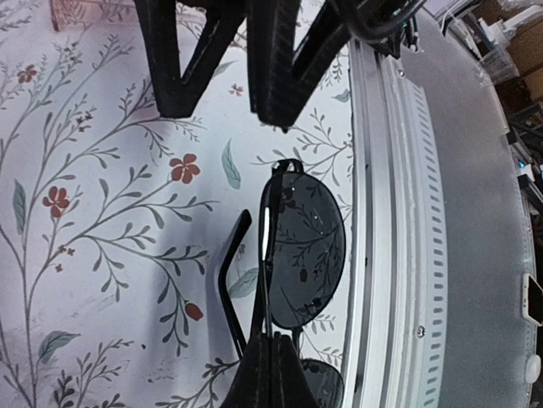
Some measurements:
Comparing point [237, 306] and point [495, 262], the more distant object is point [495, 262].
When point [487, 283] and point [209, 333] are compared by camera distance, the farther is point [487, 283].
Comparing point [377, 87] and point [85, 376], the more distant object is point [377, 87].
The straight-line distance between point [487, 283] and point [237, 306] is 325 mm.
